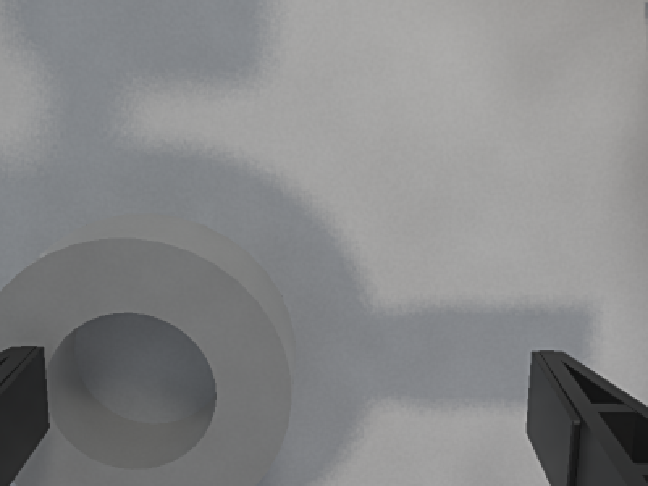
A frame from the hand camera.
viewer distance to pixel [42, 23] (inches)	7
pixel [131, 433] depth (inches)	7
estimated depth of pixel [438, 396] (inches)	7
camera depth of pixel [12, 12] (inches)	6
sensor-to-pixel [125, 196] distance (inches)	7
